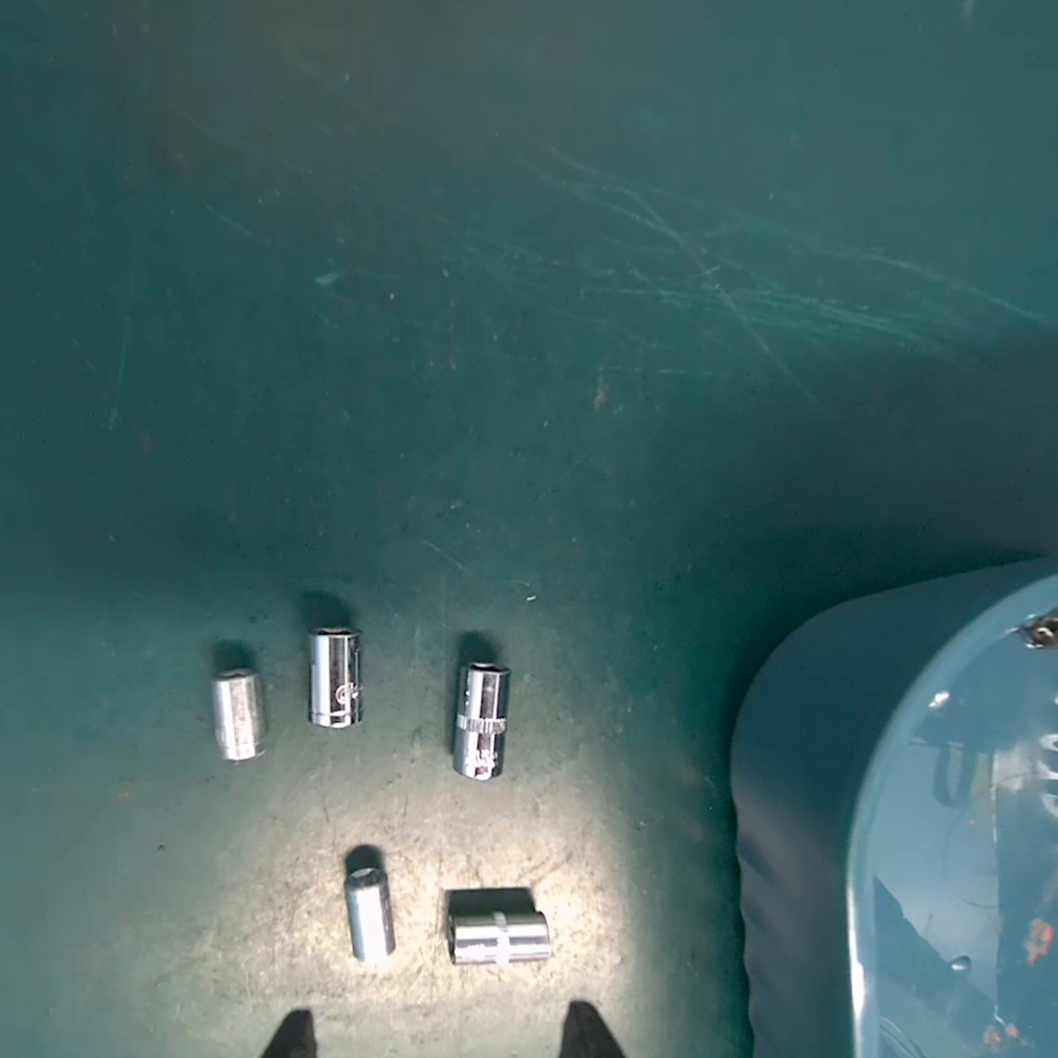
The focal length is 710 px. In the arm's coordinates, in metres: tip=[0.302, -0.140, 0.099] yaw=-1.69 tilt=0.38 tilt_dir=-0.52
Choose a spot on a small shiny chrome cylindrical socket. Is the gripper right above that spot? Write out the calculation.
Small shiny chrome cylindrical socket: at (483, 680)
Spot straight below the gripper: (392, 755)
Gap right in the image ≈ 0.021 m
Gap up in the image ≈ 0.020 m
Image right, in the arm's axes = (cos(yaw), sin(yaw)) = (cos(-1.69), sin(-1.69)) = (-0.119, -0.993)
Image up, in the arm's axes = (-sin(yaw), cos(yaw)) = (0.993, -0.119)
Move = gap right × image right + gap up × image up = 0.021 × (-0.119, -0.993) + 0.020 × (0.993, -0.119) = (0.017, -0.023) m
New position = tip + move = (0.302, -0.140) + (0.017, -0.023) = (0.319, -0.163) m
Distance to move = √(0.017² + (-0.023)²) = 0.029 m
Lined up (within 0.02 m)? 0.029 ≥ 0.02, so no
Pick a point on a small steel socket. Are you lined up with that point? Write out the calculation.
Small steel socket: at (237, 689)
Spot straight below the gripper: (392, 755)
Gap right in the image ≈ -0.037 m
Gap up in the image ≈ 0.020 m
Image right, in the arm's axes = (cos(yaw), sin(yaw)) = (cos(-1.69), sin(-1.69)) = (-0.119, -0.993)
Image up, in the arm's axes = (-sin(yaw), cos(yaw)) = (0.993, -0.119)
Move = gap right × image right + gap up × image up = -0.037 × (-0.119, -0.993) + 0.020 × (0.993, -0.119) = (0.024, 0.034) m
New position = tip + move = (0.302, -0.140) + (0.024, 0.034) = (0.326, -0.106) m
Distance to move = √(0.024² + 0.034²) = 0.042 m
Lined up (within 0.02 m)? 0.042 ≥ 0.02, so no
